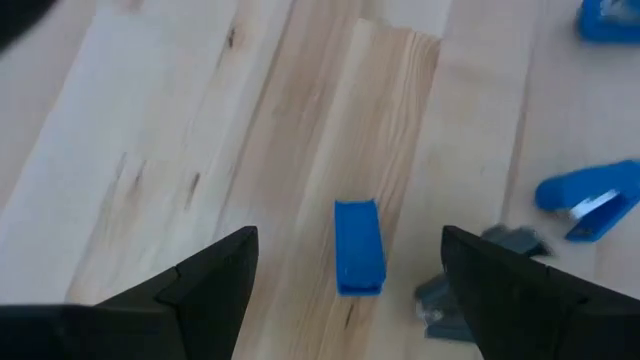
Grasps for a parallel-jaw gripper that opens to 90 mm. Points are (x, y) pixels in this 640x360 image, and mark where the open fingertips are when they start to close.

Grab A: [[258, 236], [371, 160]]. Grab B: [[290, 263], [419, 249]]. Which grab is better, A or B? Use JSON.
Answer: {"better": "B", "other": "slips"}

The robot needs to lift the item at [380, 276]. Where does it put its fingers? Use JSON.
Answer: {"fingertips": [[308, 247], [403, 245]]}

